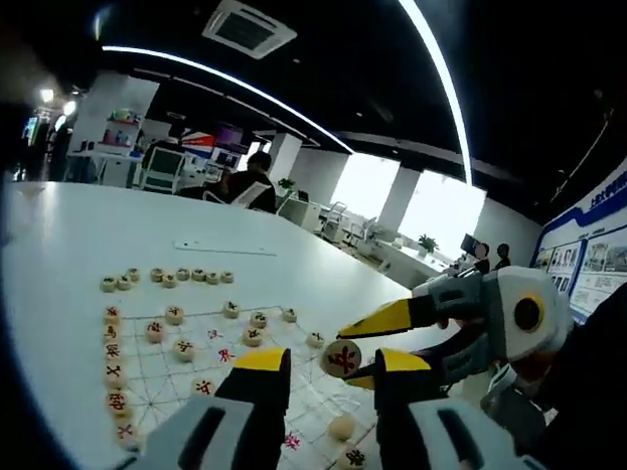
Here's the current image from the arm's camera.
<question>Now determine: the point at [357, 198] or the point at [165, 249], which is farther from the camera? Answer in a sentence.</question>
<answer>The point at [357, 198] is more distant.</answer>
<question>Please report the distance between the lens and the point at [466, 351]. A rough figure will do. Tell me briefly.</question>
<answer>11 centimetres, roughly.</answer>
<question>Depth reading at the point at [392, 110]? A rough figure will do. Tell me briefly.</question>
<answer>Close to 293 centimetres.</answer>
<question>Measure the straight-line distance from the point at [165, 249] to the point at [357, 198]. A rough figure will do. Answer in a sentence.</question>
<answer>It comes to 510 centimetres.</answer>
